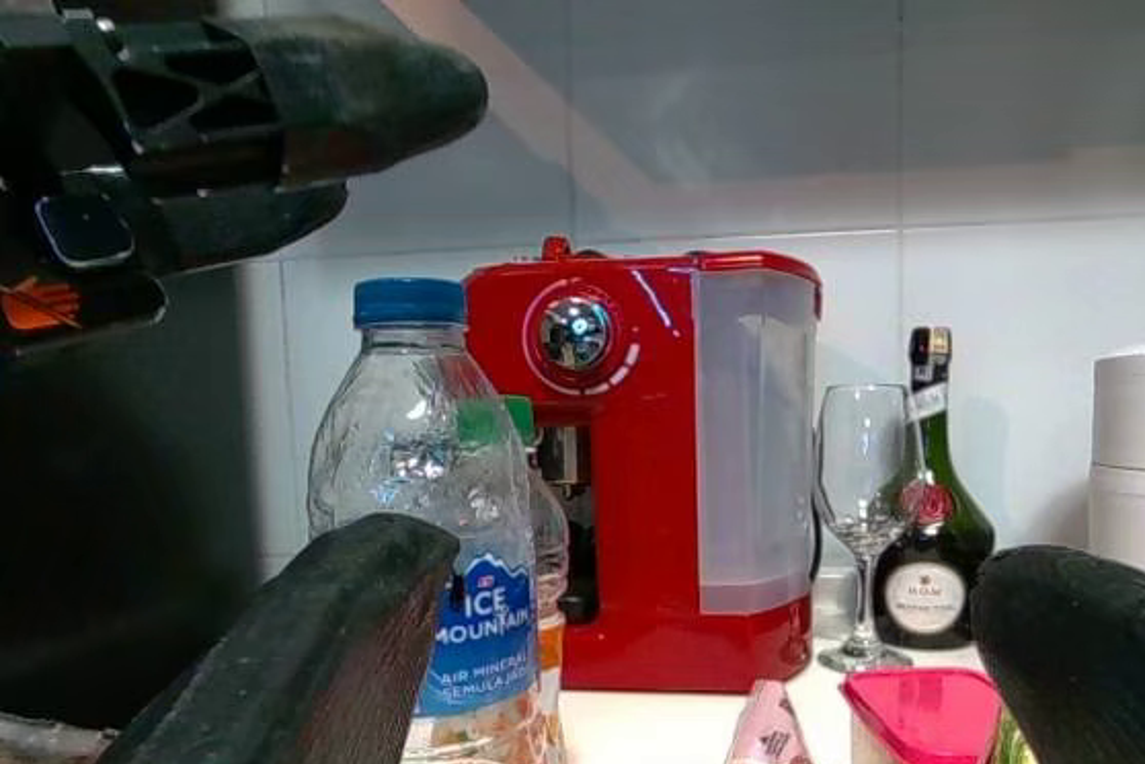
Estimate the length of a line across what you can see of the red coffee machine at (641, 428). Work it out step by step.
Physical span: about 27.6 cm
Opposite edges: (637, 690), (644, 257)
Span in pixels = sqrt((644 - 637)^2 + (690 - 257)^2) = 433 px
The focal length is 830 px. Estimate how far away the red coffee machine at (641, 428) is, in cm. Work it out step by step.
Distance = focal length * physical span / span in pixels = 830 * 27.6 / 433 = 52.9 cm
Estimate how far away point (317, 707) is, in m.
0.063
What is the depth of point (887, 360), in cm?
69.8
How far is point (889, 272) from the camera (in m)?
0.694
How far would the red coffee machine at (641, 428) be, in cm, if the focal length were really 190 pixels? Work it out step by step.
Distance = focal length * physical span / span in pixels = 190 * 27.6 / 433 = 12.1 cm
